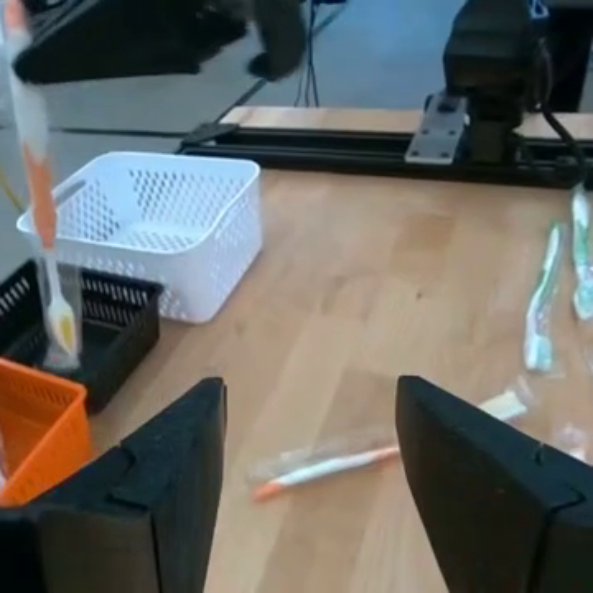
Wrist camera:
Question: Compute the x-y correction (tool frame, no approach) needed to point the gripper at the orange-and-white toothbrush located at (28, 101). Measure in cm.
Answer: Slide 11.6 cm left and 5.9 cm up.

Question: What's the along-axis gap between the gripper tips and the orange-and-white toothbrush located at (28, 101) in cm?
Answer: About 16.3 cm.

